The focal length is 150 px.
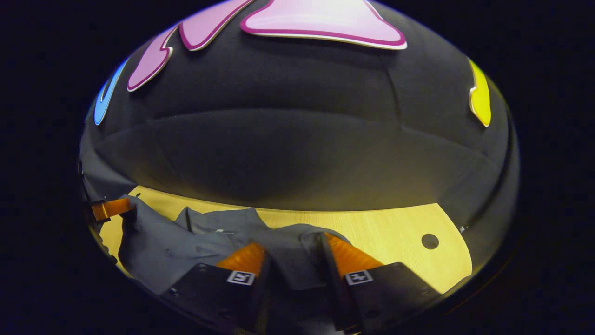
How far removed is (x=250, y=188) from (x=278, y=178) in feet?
0.20

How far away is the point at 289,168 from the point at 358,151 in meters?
0.10

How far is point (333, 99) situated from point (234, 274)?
0.646ft

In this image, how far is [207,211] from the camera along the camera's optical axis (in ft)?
0.96

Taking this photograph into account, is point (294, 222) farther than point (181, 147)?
Yes

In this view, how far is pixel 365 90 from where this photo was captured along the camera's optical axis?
0.14 meters

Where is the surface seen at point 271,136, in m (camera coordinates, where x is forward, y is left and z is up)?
(0.179, 0.034, 0.050)

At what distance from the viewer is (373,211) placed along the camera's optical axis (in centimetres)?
31.8

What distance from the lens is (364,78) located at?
127mm

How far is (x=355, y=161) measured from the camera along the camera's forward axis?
206mm

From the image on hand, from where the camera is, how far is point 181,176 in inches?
9.16

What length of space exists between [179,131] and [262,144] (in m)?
0.14

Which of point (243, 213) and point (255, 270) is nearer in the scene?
point (255, 270)

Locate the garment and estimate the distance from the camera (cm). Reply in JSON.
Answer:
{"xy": [204, 242], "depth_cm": 20.8}

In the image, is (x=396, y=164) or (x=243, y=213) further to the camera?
(x=243, y=213)

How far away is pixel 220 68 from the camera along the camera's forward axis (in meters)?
0.11

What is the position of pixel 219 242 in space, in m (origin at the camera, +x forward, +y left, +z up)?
(0.216, 0.144, -0.146)

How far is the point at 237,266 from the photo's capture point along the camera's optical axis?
0.08m
